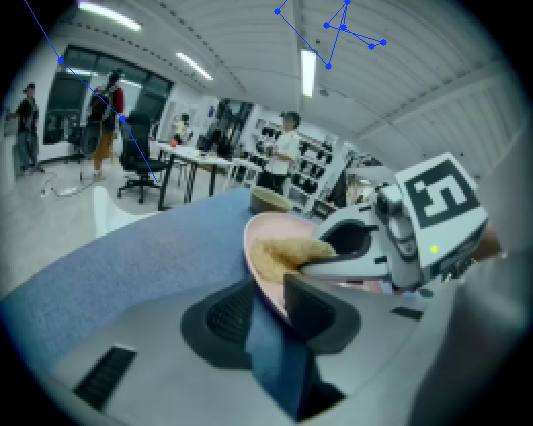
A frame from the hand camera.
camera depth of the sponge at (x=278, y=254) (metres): 0.14
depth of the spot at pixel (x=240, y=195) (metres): 0.37
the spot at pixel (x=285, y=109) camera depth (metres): 3.12
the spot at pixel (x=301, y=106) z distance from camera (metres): 2.72
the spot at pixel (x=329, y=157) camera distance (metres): 2.76
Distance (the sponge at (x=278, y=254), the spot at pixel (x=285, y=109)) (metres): 4.39
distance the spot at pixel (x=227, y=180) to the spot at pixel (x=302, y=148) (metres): 2.06
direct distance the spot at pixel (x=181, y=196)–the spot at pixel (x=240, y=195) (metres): 1.90
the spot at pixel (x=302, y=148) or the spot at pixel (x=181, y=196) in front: spot at pixel (x=181, y=196)
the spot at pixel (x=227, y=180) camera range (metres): 2.22
